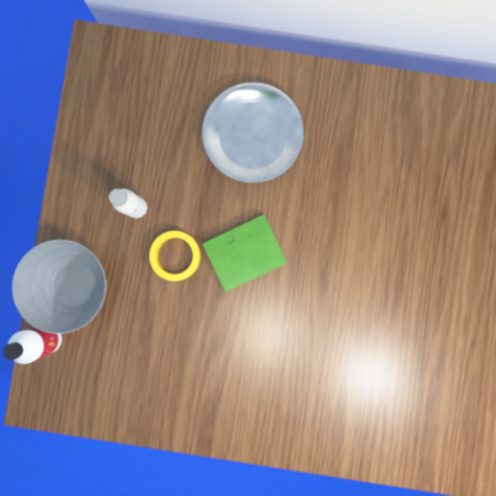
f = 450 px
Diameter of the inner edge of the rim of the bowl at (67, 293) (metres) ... 0.174 m
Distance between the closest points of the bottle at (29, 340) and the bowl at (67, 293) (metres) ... 0.007 m
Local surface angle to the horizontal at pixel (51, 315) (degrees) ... 59°
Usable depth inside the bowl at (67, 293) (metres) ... 0.078 m
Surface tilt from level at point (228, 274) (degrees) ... 0°
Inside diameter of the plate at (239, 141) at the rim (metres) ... 0.198 m
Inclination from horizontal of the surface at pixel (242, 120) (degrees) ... 0°
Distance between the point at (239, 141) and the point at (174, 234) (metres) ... 0.238 m
